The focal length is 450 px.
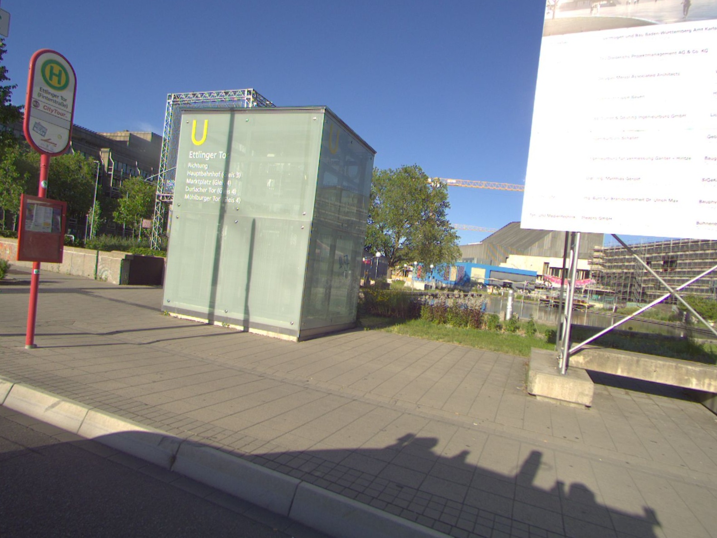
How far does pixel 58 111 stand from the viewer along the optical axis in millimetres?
5387

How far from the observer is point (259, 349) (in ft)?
23.7

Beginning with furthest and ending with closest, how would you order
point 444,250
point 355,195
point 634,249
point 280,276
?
point 444,250, point 355,195, point 280,276, point 634,249

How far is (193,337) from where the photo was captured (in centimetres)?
760

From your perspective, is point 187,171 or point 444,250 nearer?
point 187,171

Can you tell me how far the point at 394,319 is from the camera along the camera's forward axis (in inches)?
521

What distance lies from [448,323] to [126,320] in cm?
877

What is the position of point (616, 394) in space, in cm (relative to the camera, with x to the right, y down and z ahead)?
(402, 189, 709)

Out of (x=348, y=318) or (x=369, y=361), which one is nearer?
(x=369, y=361)

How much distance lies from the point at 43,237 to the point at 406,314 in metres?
10.1

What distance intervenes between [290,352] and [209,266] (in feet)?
10.0

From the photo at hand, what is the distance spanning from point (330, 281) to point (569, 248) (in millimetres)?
4409

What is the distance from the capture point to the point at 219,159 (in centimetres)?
906

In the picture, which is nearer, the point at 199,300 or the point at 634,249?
the point at 634,249

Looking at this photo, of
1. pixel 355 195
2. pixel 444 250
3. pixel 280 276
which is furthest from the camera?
pixel 444 250

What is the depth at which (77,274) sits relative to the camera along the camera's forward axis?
14750mm

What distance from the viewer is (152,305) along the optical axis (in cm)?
1082

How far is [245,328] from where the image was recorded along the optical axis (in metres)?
8.64

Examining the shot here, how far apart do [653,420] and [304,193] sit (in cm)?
628

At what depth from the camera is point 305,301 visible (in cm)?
825

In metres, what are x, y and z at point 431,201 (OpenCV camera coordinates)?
(12.66, -11.46, 79.55)

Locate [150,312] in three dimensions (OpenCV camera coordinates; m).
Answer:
(-4.63, 0.93, 9.81)

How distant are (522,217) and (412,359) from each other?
3.01m
